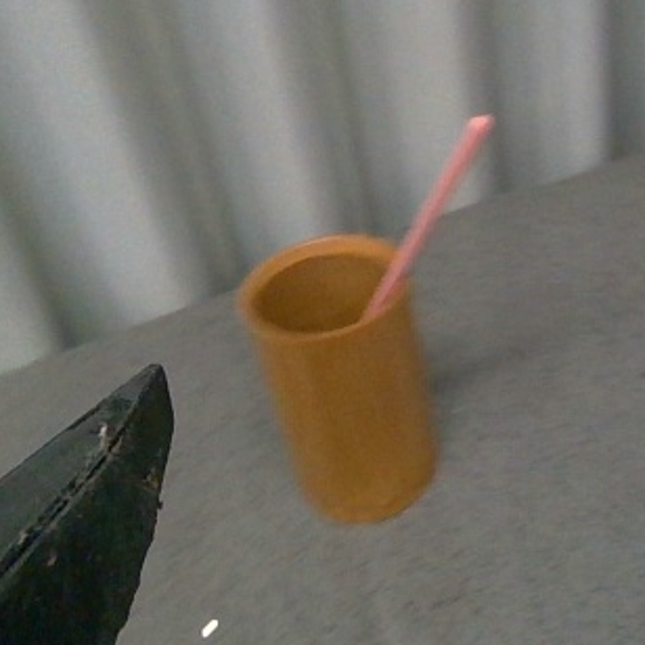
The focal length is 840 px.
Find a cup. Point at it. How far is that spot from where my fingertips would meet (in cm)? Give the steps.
Where the fingertips would meet: at (493, 387), depth ≈ 10.0 cm
Cup: at (346, 373), depth ≈ 37.9 cm
Ahead = object depth - fingertip depth = 37.9 - 10.0 = 27.9 cm
Right of the fingertips ≈ -4.5 cm
Down from the fingertips ≈ 5.6 cm
Distance = √(ahead² + right² + down²) = √(27.9² + (-4.5)² + 5.6²) = 28.8 cm
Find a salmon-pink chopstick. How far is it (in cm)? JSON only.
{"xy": [480, 126], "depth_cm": 34.9}
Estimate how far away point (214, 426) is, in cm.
50.5
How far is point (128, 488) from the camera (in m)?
0.087
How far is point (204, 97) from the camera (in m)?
0.600
